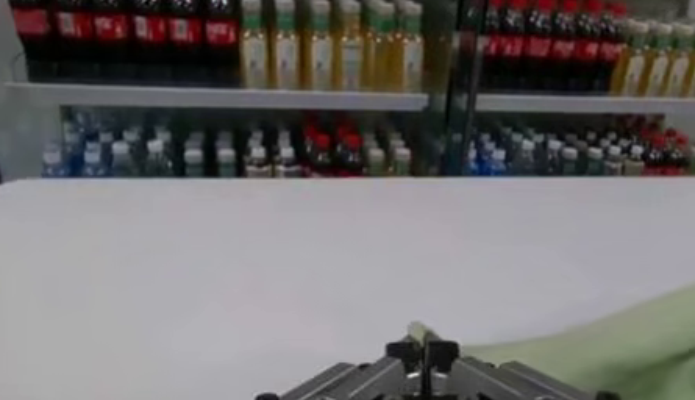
- What depth would a depth sensor at the camera report for the spot at pixel (241,8), in centimetres? No need to be exact. Write numbers in words.
- One hundred sixteen centimetres.
- I need to know: is the spot at pixel (445,83) nearer the camera than the spot at pixel (263,383) is? (yes/no)
- No.
- Ranking the spot at pixel (28,367) and the spot at pixel (613,260) by distance from the camera, which comes out farther?
- The spot at pixel (613,260).
- How much distance separates the camera from the spot at pixel (285,346), in centimetres? No need to be exact. Write numbers in words.
- Thirty-one centimetres.
- i need the depth for the spot at pixel (267,333)
(Unit: centimetres) No need to be exact. Write numbers in words.
- Thirty-two centimetres.
